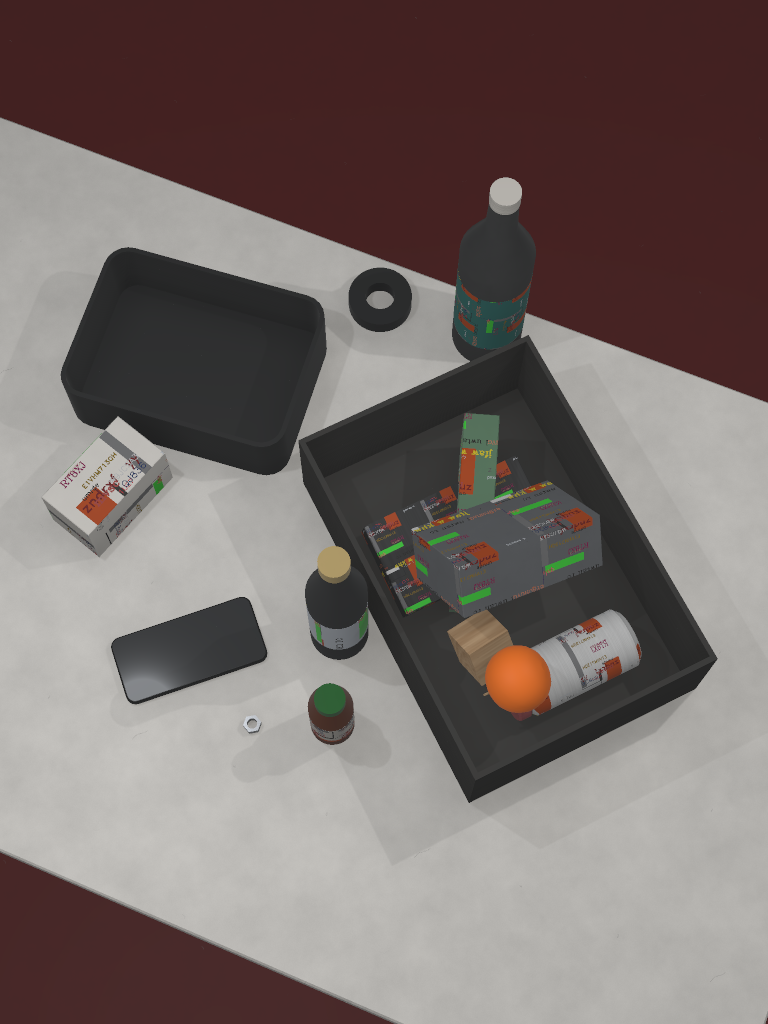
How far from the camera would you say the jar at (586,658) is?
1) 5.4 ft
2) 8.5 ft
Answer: 1
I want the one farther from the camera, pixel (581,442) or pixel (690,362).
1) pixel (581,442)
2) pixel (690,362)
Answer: 2
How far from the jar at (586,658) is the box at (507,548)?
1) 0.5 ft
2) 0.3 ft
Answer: 1
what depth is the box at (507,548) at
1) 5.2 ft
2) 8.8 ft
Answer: 1
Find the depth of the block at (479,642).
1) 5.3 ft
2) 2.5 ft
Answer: 1
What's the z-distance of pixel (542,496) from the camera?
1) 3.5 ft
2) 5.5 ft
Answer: 2
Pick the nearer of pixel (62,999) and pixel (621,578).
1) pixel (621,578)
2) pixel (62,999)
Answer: 1
